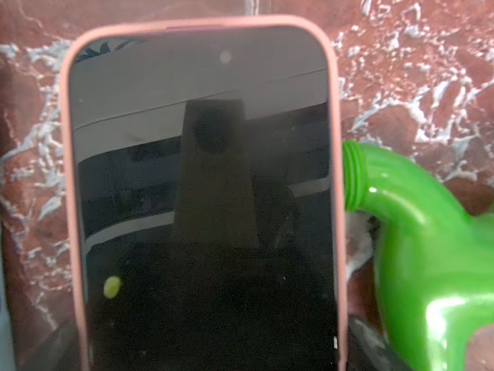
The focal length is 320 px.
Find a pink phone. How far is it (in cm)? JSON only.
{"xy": [150, 158], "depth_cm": 8.7}
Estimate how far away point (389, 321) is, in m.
0.094
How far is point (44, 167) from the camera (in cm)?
10.5
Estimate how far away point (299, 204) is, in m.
0.085
